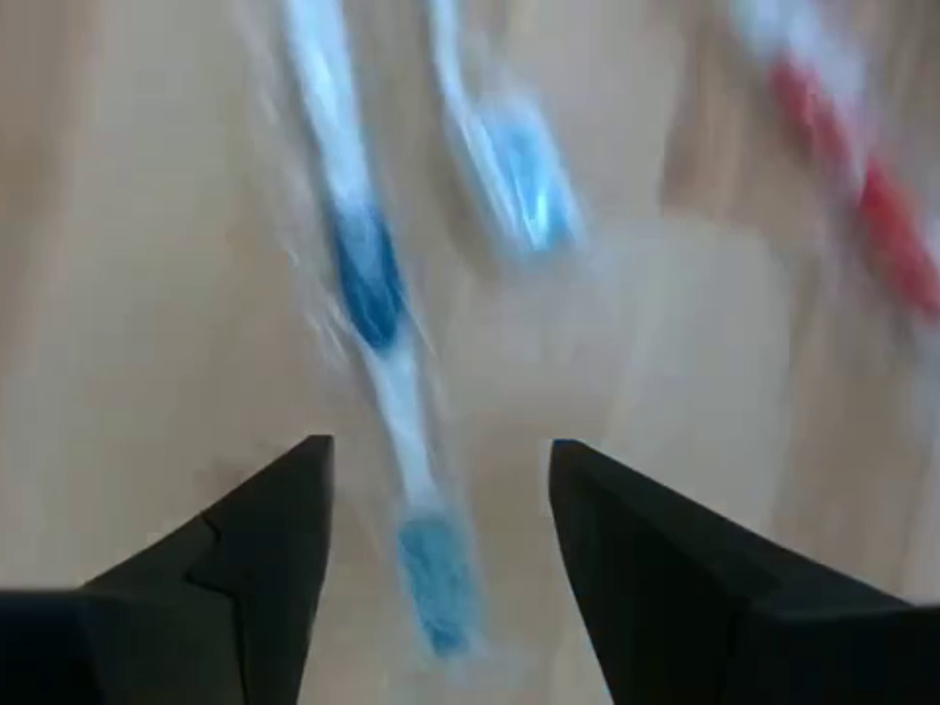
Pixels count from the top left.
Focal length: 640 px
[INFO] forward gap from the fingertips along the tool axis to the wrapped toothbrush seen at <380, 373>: 1.5 in
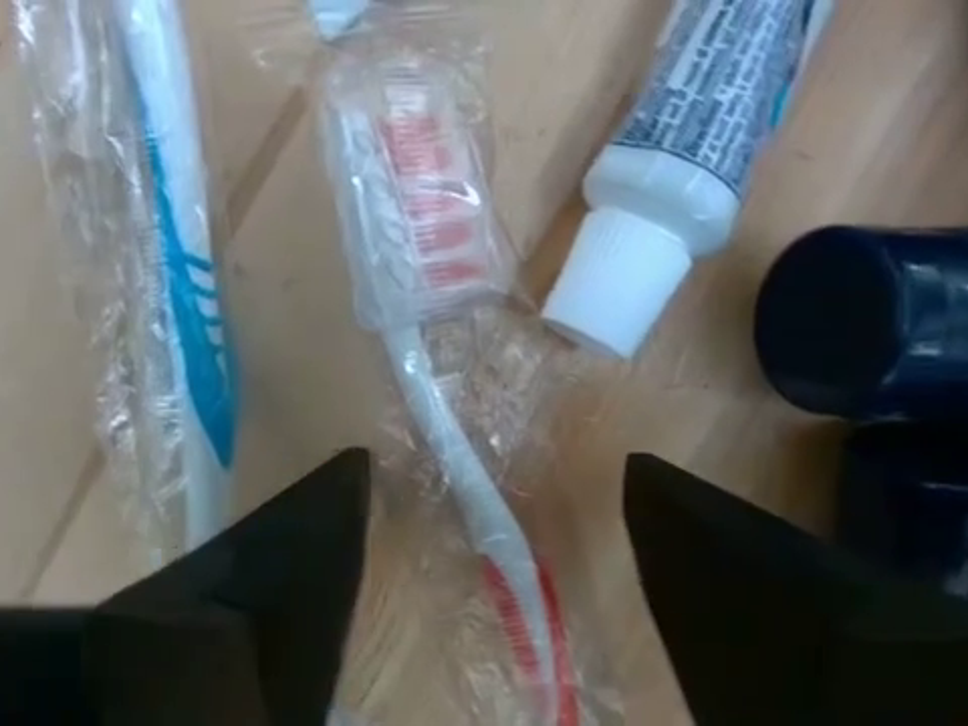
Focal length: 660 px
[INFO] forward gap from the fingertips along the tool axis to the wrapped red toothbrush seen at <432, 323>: 0.5 in
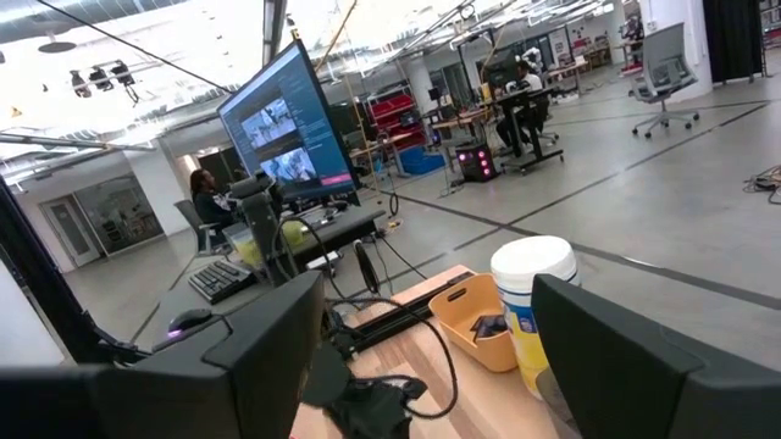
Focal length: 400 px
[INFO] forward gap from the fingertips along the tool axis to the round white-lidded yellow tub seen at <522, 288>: 13.3 in
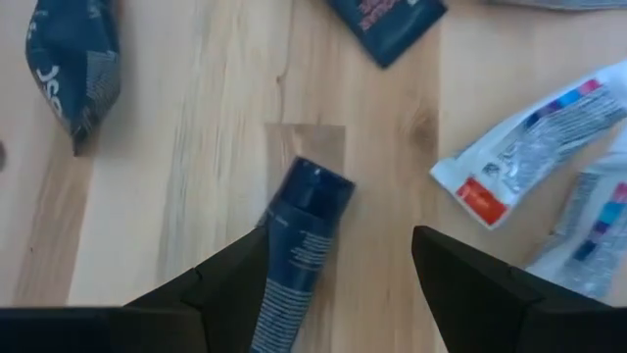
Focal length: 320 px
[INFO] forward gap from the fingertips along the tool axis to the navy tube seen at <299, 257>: 0.5 in
